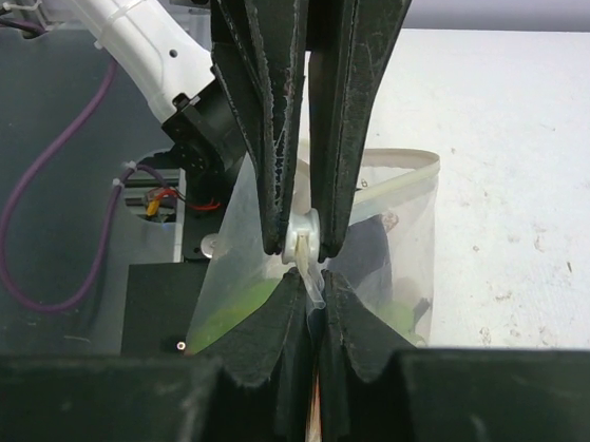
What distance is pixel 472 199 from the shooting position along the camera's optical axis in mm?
539

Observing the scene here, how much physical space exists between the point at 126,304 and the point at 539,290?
436 mm

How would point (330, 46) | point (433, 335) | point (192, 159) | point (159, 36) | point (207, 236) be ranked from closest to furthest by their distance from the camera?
point (330, 46) < point (159, 36) < point (192, 159) < point (433, 335) < point (207, 236)

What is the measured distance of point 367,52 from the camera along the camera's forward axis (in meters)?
0.109

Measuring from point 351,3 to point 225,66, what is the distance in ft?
0.185

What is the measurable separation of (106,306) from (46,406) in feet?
1.536

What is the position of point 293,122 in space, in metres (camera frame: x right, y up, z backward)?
(0.000, 0.024, -0.112)

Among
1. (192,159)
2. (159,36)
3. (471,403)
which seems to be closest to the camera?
(471,403)

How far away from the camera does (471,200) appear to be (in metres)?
0.538

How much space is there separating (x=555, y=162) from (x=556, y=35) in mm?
255

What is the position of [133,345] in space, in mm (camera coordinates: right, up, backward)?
(-152, -118, -443)

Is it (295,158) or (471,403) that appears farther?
(295,158)

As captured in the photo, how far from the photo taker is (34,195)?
52.1 centimetres

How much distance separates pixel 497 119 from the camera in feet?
1.970

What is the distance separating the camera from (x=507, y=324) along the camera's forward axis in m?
0.467

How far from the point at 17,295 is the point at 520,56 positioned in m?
0.714

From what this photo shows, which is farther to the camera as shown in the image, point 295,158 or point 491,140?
point 491,140

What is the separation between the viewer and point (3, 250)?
1.605 ft

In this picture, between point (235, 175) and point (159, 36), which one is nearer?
point (159, 36)

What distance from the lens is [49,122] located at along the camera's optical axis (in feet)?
1.865

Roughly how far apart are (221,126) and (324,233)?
0.307 metres

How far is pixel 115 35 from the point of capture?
38.2cm

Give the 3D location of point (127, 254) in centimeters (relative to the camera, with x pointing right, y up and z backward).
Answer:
(-17.4, -3.5, -48.9)
